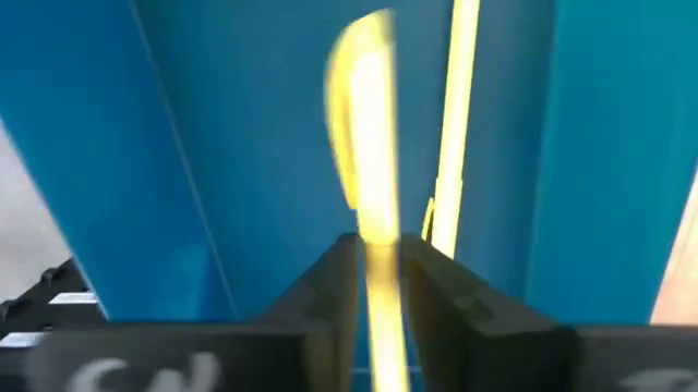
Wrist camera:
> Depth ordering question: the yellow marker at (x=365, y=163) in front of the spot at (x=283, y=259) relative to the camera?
Yes
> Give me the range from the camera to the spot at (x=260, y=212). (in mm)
The range from the camera to the spot at (x=260, y=212) is 183 mm.
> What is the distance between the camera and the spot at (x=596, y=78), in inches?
The estimated depth of the spot at (x=596, y=78) from the camera is 4.7 in.
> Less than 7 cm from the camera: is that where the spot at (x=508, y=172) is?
No
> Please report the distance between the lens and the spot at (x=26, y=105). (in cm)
From the lens, the spot at (x=26, y=105) is about 10.2 cm away.
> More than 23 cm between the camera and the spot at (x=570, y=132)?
No
